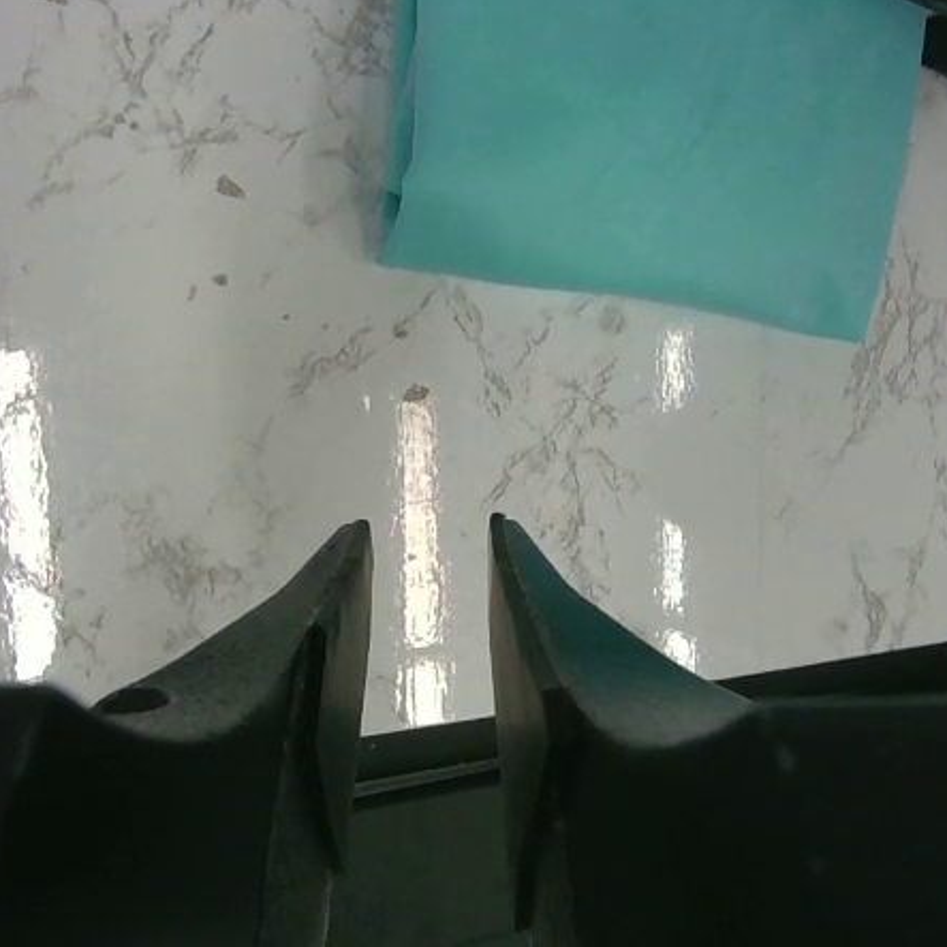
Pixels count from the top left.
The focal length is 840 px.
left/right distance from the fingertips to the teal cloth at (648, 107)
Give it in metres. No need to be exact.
0.09 meters right

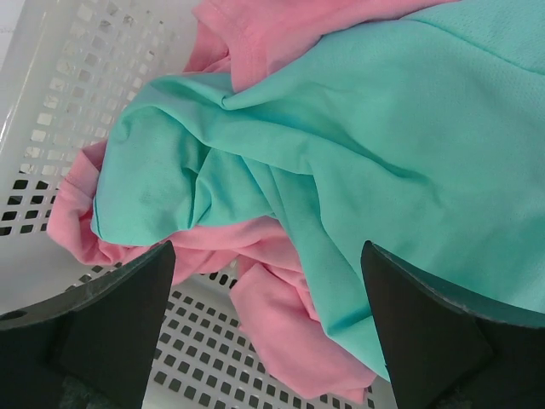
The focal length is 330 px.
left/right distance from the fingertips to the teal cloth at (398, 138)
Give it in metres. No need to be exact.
0.08 meters right

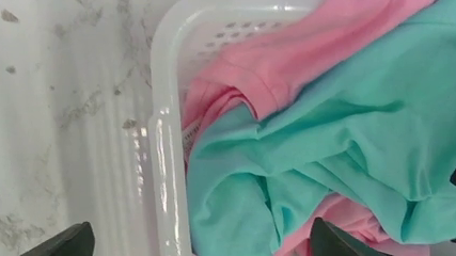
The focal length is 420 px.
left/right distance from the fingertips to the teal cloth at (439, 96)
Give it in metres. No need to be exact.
0.19 meters right

